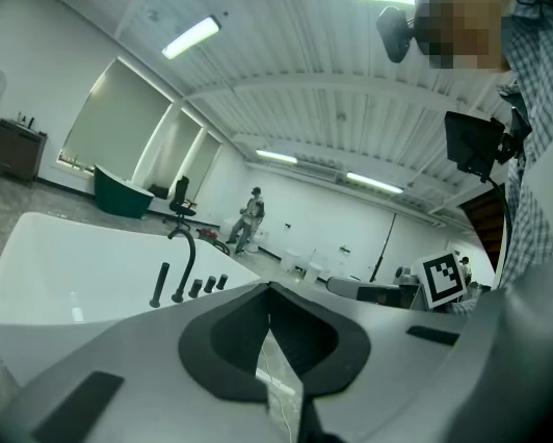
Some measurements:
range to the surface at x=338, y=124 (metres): 2.58
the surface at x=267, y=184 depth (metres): 5.79
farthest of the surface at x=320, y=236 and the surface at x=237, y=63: surface at x=320, y=236
